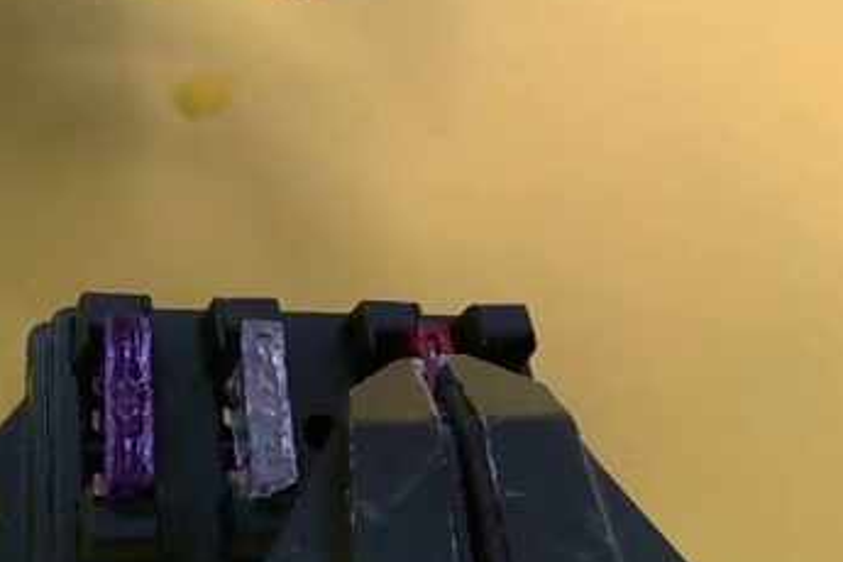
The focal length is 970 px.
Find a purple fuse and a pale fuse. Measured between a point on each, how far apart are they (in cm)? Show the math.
Purple fuse: at (130, 401), depth ≈ 10.8 cm
Pale fuse: at (265, 401), depth ≈ 10.7 cm
Gap in the image plane ≈ 1.5 cm
Depth gap = 10.8 - 10.7 = 0.1 cm
Straight-line distance = √(gap in the image plane² + depth gap²) = √(1.5² + 0.1²) = 1.5 cm
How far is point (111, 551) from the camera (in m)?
0.097
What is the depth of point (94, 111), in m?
0.159
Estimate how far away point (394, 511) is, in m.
0.067
